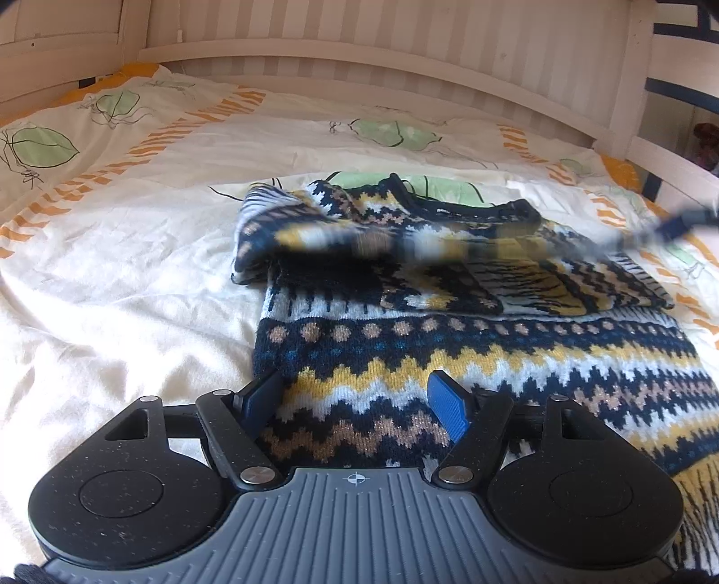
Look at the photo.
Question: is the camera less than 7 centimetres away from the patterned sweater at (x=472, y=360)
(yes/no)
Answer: No.

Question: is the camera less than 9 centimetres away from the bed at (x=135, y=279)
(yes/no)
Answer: No.

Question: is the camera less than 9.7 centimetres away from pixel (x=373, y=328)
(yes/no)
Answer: No.

